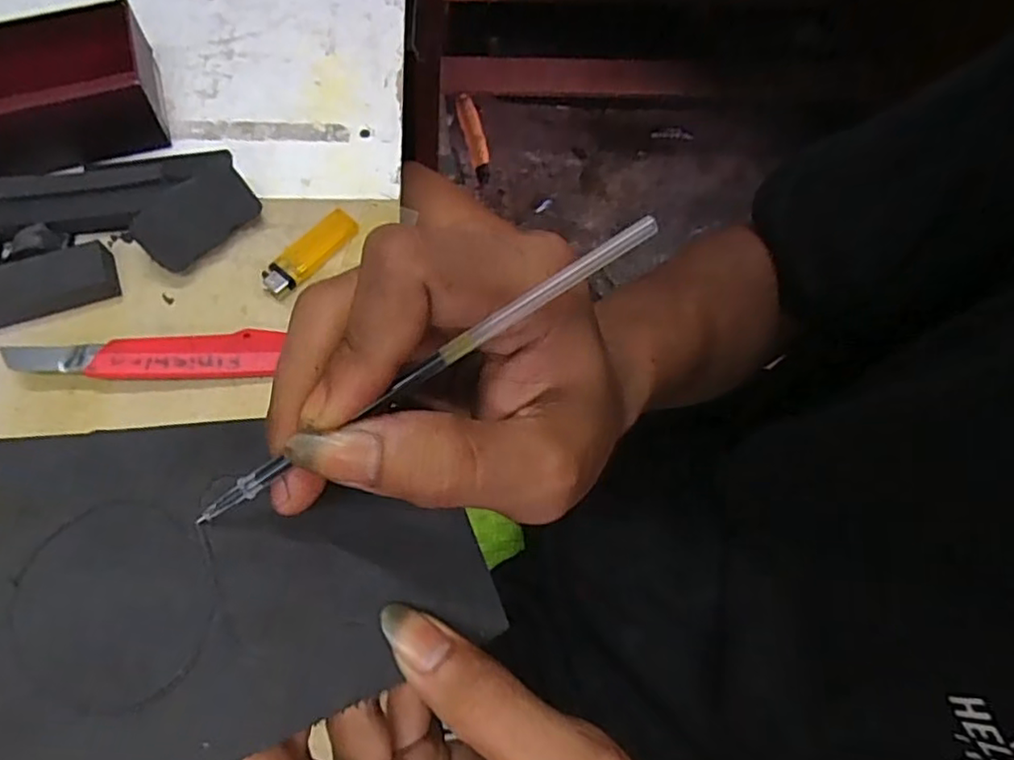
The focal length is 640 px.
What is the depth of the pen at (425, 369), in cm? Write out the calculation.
Opposite edges: (196, 523), (654, 221)
Actual span parallel to the image plane ≈ 13.0 cm
Span in the image = √((654 − 196)² + (523 − 221)²) = 549 px
Depth = focal length × actual span / span in the image = 640 × 13.0 / 549 = 15.2 cm
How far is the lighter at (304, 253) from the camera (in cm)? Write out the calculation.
Opposite edges: (266, 292), (350, 215)
Actual span parallel to the image plane ≈ 8.3 cm
Span in the image = √((350 − 266)² + (292 − 215)²) = 114 px
Depth = focal length × actual span / span in the image = 640 × 8.3 / 114 = 46.6 cm
